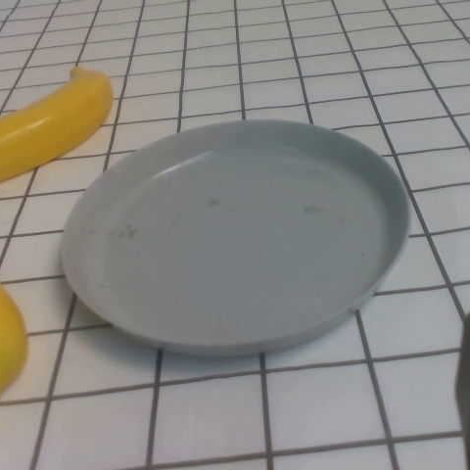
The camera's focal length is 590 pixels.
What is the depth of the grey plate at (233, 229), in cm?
30.9
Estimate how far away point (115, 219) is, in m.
0.345
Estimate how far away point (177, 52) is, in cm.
51.8
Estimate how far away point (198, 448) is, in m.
0.239
